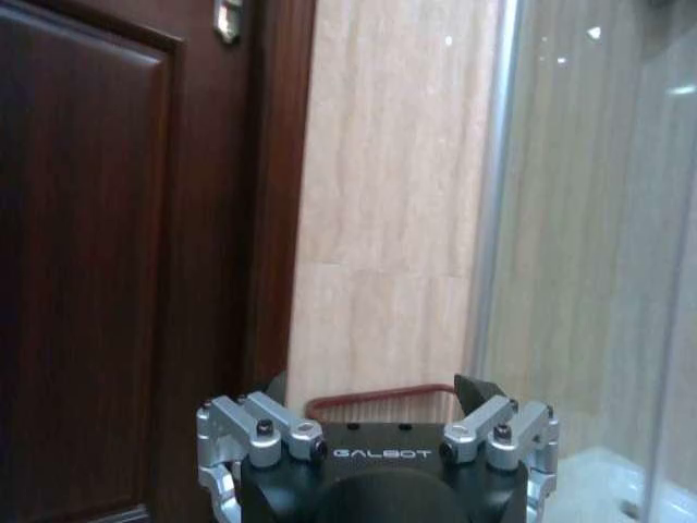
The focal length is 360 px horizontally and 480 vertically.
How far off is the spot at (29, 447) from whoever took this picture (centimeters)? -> Roughly 54.2 centimeters.
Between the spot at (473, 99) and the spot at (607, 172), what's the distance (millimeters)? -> About 739 millimeters.
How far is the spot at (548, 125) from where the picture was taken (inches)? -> Depth: 40.0 inches.
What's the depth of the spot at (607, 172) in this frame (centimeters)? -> It's about 126.2 centimeters away.
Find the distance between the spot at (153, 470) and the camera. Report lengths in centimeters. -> It's roughly 63.3 centimeters from the lens.
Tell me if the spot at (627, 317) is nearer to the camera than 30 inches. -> No.
